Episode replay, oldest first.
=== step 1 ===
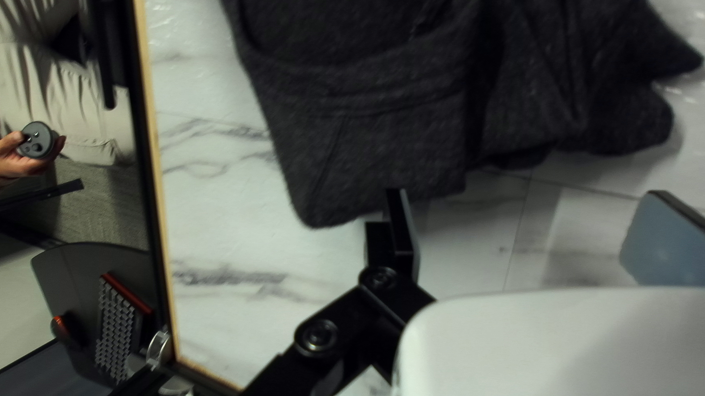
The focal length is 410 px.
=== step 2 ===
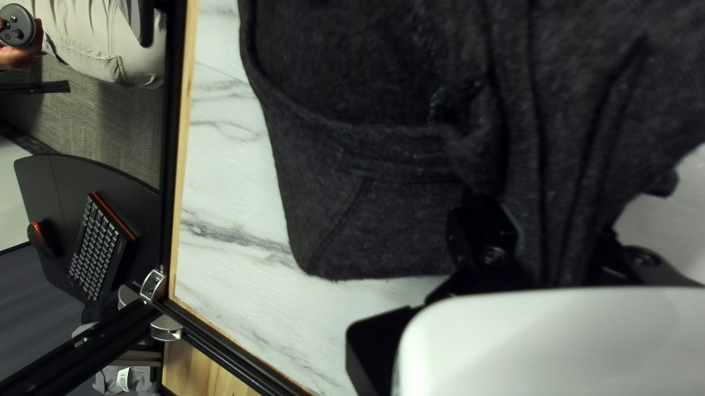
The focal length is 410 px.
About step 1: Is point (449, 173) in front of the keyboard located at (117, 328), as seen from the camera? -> Yes
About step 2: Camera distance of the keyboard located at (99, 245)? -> 841 mm
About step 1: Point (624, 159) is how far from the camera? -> 222 mm
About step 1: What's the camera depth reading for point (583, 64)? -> 162 mm
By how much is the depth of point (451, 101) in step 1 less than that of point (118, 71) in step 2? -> 686 mm
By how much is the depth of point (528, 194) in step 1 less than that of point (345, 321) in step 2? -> 117 mm
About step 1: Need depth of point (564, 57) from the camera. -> 159 mm
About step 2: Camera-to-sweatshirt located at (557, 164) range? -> 102 mm
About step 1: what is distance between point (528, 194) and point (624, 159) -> 51 mm
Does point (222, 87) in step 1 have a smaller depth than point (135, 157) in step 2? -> Yes
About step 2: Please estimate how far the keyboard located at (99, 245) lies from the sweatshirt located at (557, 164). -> 941 mm
